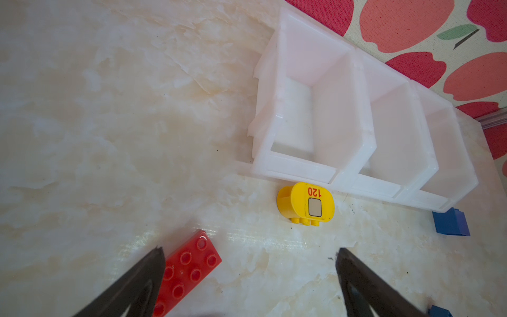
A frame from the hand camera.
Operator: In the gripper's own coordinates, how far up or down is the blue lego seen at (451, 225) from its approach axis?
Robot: Down 0.159 m.
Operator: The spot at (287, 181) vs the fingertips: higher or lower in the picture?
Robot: Higher.
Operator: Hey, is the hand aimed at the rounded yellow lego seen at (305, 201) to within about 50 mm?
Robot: No.
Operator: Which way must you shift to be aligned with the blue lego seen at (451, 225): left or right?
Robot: Right.
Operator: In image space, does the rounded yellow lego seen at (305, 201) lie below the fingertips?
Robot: No.
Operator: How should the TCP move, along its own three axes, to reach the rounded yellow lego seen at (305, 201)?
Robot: Right 0.065 m, then down 0.048 m, then forward 0.097 m.
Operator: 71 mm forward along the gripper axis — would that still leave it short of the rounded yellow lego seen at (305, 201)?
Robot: Yes.
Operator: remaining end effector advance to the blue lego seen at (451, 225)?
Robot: 0.164 m.
